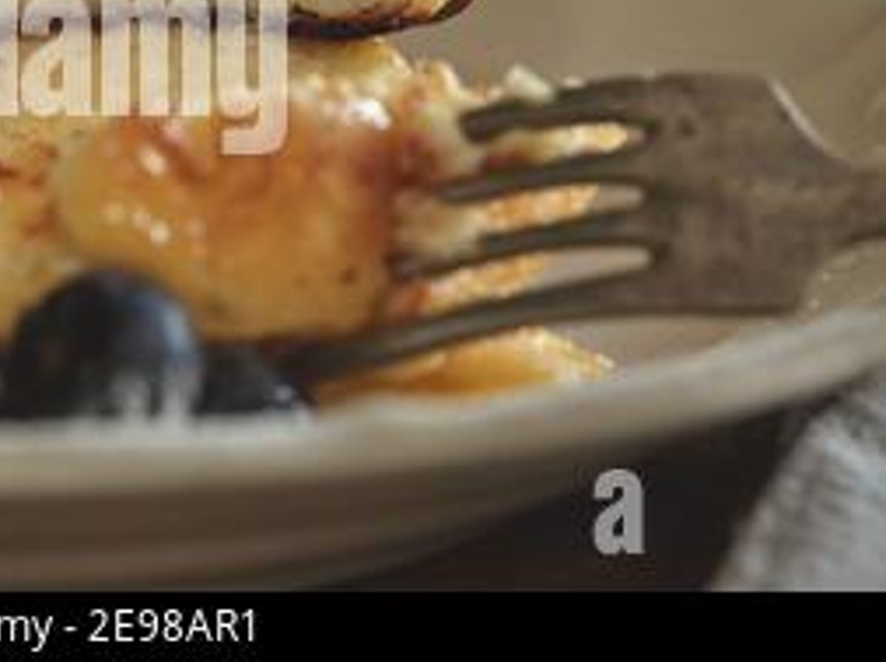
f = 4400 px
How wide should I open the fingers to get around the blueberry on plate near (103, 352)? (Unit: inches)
0.5 inches

